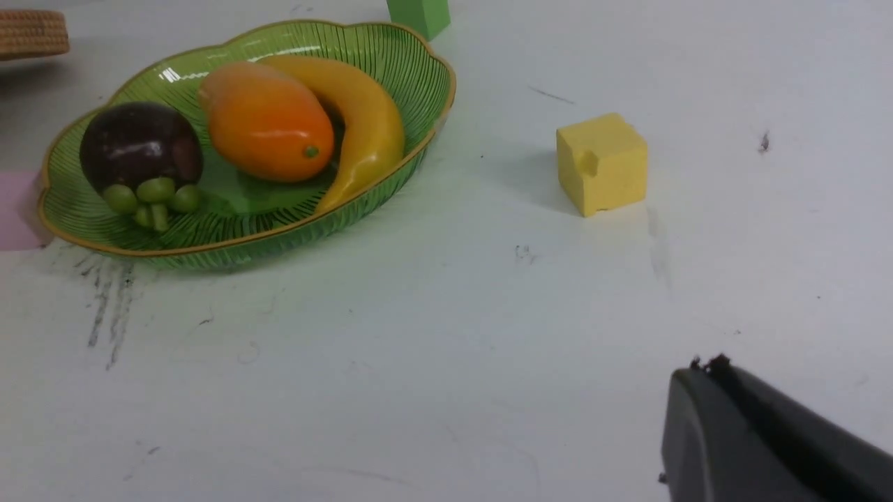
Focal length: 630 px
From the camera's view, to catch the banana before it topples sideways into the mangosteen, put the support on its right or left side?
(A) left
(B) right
A

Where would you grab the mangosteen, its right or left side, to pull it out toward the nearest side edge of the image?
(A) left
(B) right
A

